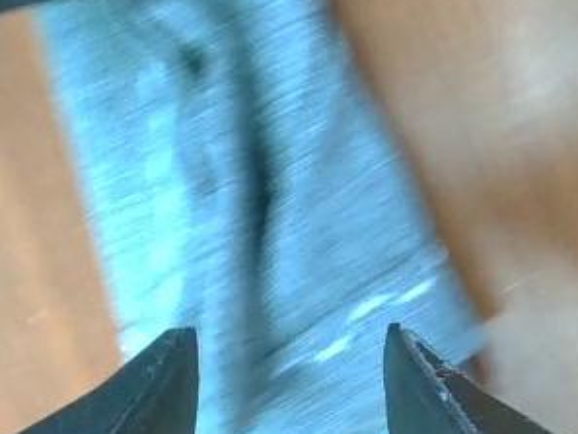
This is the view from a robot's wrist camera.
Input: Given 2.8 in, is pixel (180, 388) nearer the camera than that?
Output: no
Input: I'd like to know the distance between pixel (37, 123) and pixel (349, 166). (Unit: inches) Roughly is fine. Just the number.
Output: 5
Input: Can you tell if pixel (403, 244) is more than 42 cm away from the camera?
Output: no
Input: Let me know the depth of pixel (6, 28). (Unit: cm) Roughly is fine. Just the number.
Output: 25
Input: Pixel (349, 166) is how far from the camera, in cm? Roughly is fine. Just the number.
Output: 19
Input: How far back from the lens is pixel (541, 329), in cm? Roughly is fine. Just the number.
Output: 18
